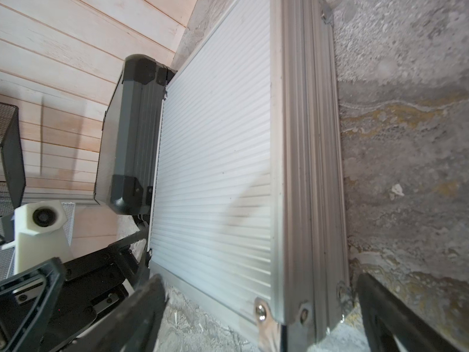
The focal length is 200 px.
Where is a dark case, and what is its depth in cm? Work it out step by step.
Pixel: (130, 125)
Endpoints: (118, 213), (146, 56)
Span in the image = sqrt((146 - 118)^2 + (213 - 56)^2) = 159 px
Actual span: about 20.9 cm
Depth = focal length * actual span / span in the image = 200 * 20.9 / 159 = 26.3 cm
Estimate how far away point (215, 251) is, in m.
0.129
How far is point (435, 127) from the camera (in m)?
0.103
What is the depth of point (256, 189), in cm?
10.6
